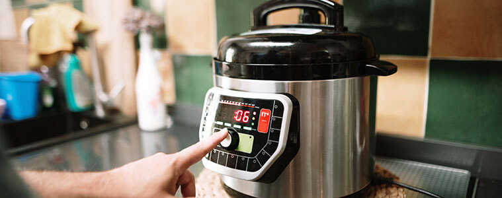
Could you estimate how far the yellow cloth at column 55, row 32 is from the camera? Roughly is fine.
Roughly 137 centimeters
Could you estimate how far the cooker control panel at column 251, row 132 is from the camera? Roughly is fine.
Roughly 68 centimeters
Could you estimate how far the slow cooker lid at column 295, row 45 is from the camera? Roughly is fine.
Roughly 67 centimeters
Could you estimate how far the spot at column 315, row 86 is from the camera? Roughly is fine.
Roughly 67 centimeters
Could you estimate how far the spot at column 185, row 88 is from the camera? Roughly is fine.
Roughly 138 centimeters
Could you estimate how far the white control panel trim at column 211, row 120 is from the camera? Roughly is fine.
Roughly 73 centimeters
